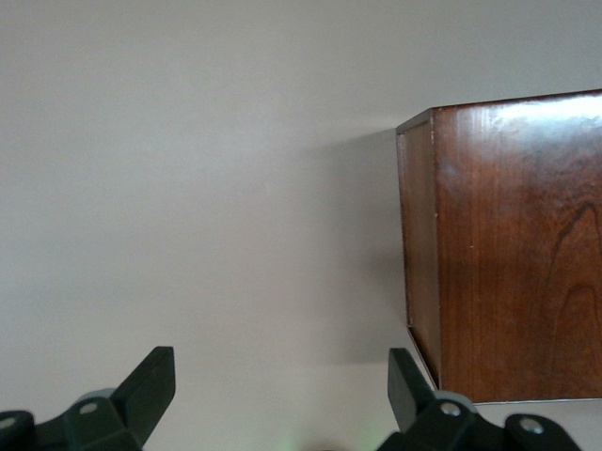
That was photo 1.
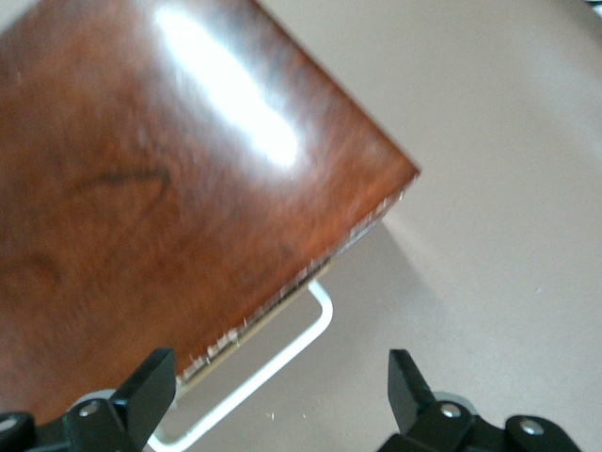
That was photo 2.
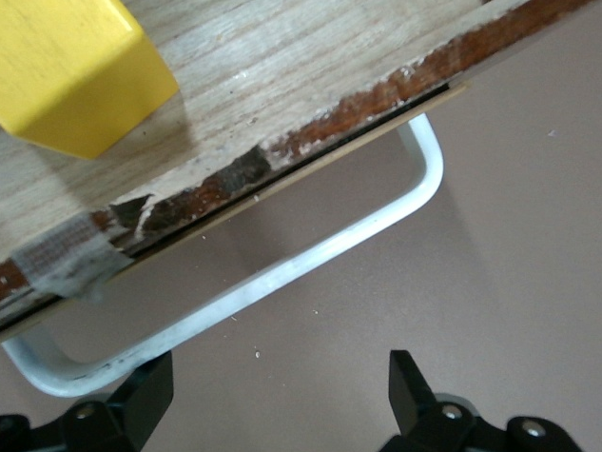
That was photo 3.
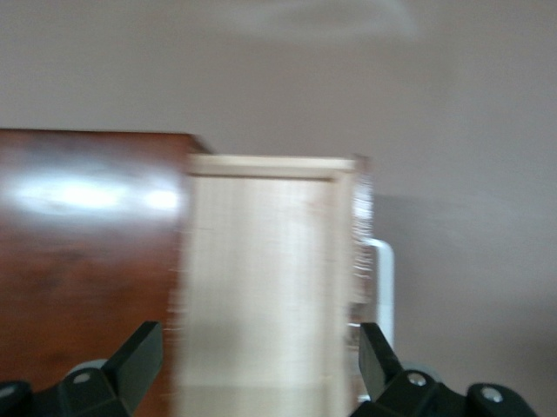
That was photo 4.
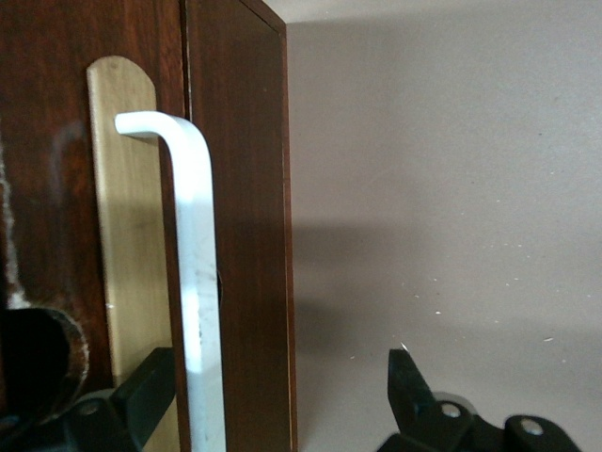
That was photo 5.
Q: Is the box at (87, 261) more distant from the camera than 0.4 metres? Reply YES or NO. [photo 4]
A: NO
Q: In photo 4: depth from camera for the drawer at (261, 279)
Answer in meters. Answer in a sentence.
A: The camera is 0.373 metres from the drawer at (261, 279).
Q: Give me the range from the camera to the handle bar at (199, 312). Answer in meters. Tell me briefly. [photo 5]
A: Approximately 0.130 metres.
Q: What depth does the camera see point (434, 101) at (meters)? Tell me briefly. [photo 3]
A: 0.110 metres.
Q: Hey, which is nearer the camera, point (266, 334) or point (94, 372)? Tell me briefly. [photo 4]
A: Point (94, 372), I think.
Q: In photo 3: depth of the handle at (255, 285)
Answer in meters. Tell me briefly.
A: Roughly 0.134 metres.
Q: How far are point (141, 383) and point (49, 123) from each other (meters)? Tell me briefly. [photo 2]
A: Close to 0.195 metres.
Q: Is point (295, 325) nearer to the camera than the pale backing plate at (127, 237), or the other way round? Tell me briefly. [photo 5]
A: Looks like the pale backing plate at (127, 237).
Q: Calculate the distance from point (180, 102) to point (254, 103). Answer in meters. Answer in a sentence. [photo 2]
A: They're about 0.047 metres apart.
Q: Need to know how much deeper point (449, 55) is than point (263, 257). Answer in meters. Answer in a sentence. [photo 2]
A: That's about 0.217 metres.
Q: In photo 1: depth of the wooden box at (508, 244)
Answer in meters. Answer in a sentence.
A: That's 0.391 metres.
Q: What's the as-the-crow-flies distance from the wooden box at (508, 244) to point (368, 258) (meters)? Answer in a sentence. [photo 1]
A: It comes to 0.257 metres.
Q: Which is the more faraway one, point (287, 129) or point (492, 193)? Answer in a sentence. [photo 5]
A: That would be point (287, 129).
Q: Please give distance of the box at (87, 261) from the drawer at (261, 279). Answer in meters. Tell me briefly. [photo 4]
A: 0.171 metres or so.
